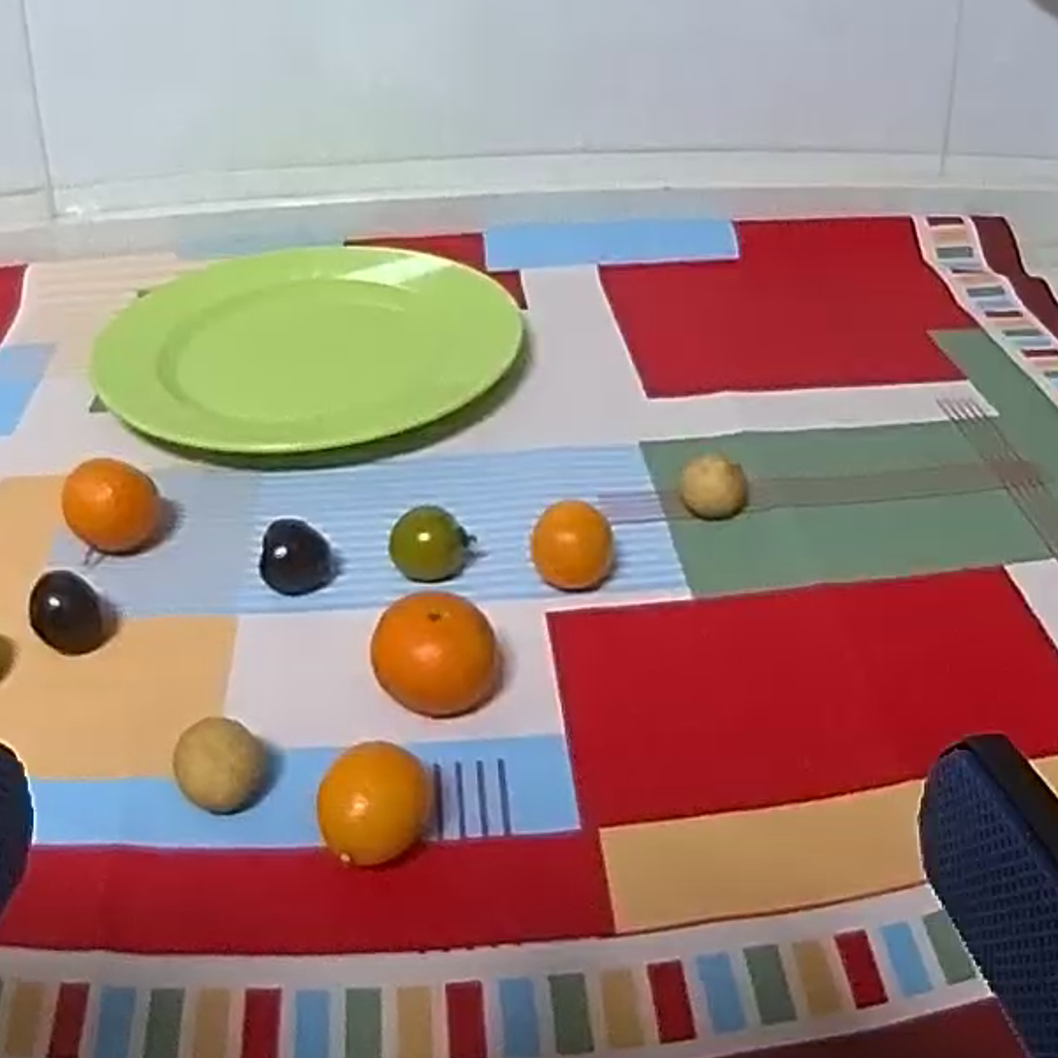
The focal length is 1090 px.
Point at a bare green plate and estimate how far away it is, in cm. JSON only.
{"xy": [308, 349], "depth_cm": 55.8}
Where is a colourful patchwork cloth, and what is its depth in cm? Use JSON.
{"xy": [812, 685], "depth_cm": 35.0}
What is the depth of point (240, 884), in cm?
28.7
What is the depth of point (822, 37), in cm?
62.4
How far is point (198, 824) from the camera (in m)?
0.305
